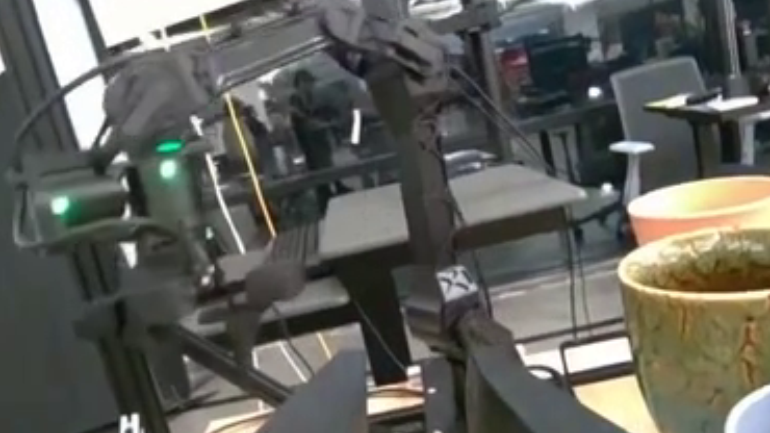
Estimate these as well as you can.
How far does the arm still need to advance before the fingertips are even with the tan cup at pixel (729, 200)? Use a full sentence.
In the gripper's forward direction, the gap from the tips to the tan cup at pixel (729, 200) measures 0.294 m.
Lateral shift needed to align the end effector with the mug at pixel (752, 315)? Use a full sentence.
Relative to the jaws, the side-to-side position of the mug at pixel (752, 315) is 0.148 m to the right.
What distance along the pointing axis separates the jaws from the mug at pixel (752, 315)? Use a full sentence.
Looking down the gripper's axis, the fingertips are behind the mug at pixel (752, 315) by 0.152 m.
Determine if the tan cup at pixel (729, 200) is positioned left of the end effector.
No
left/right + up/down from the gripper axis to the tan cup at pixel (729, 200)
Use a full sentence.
The in-plane displacement from the gripper axis to the tan cup at pixel (729, 200) amounts to 0.210 m to the right and 0.053 m down.
